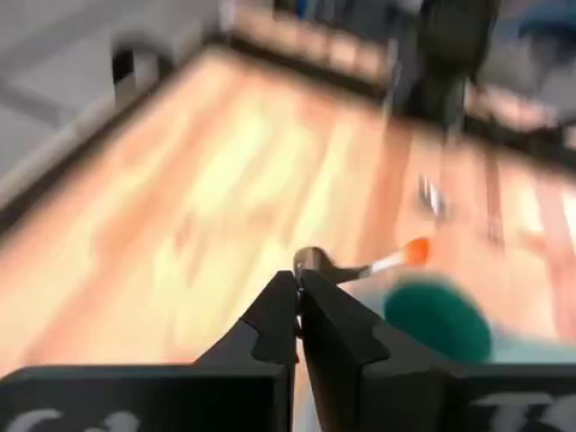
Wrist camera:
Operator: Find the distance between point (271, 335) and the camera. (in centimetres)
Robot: 7 centimetres.
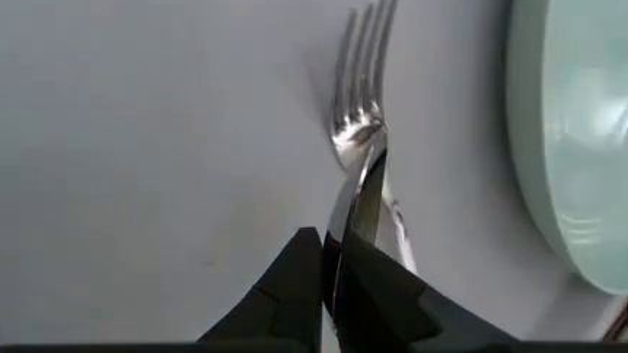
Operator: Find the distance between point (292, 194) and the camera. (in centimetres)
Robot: 17 centimetres.
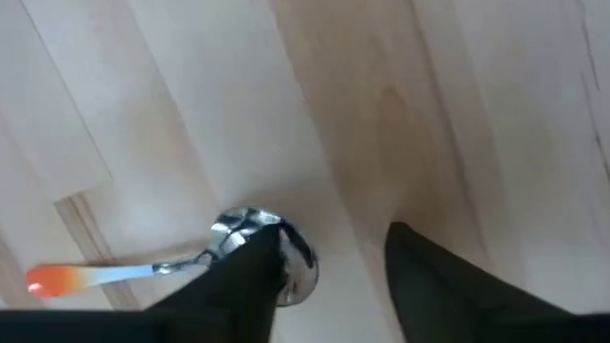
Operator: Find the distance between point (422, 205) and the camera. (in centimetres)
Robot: 10 centimetres.
